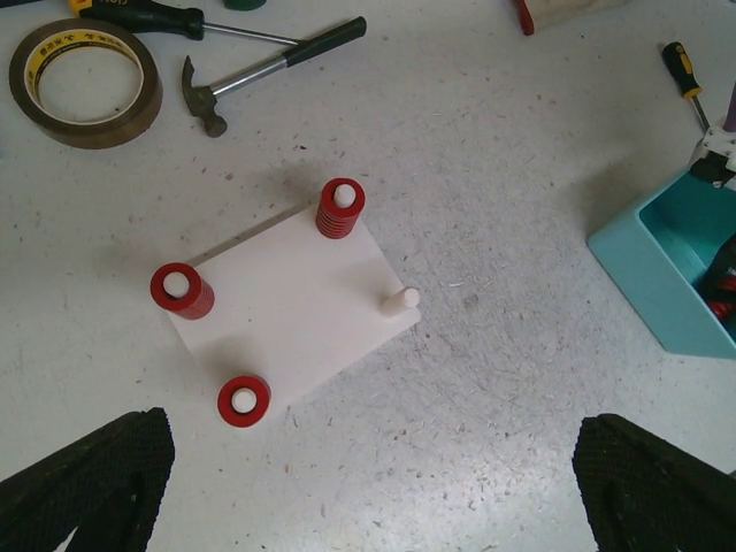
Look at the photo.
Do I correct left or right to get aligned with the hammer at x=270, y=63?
left
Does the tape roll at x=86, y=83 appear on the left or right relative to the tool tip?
left
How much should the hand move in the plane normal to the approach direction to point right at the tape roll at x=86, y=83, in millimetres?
left by 230, up by 62
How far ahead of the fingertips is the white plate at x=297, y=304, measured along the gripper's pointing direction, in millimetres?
220
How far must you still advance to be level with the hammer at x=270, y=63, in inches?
13.5
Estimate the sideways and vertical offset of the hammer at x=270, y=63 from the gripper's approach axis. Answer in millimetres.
left by 92, up by 75
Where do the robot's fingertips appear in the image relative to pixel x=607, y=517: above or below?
above
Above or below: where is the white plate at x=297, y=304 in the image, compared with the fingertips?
above
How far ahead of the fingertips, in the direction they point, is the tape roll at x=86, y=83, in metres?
0.306
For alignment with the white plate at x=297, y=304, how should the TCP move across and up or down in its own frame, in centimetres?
left by 6.1, down by 8.7
